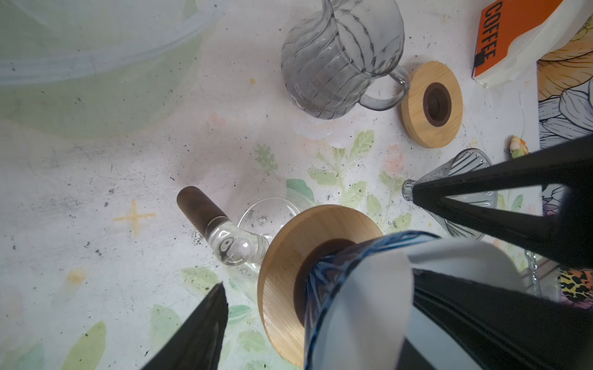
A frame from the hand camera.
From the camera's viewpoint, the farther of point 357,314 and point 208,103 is point 208,103.
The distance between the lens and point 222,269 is 229 mm.
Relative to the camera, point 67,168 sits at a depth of 181 mm.
